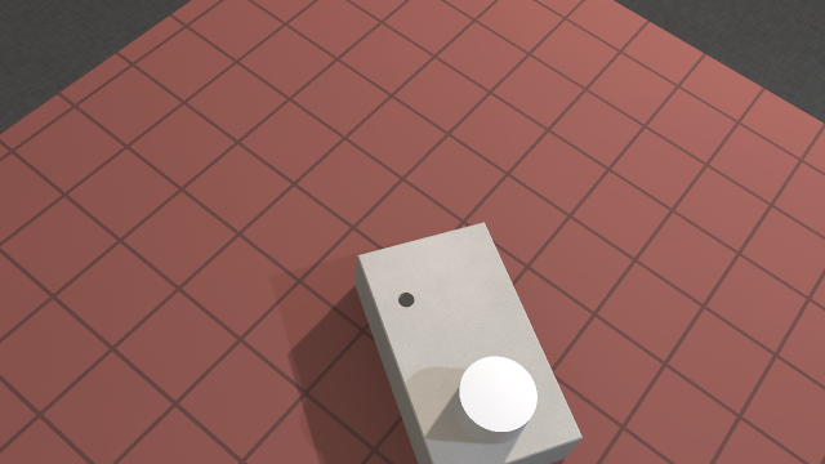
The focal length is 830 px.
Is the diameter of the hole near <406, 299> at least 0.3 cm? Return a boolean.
true
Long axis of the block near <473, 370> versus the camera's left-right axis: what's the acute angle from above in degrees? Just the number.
70
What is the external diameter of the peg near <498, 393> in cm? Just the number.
2.5
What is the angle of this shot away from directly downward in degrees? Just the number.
31
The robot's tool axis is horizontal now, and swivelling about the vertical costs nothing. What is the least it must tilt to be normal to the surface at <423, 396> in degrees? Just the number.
90
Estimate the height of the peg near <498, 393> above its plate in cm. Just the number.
1.3
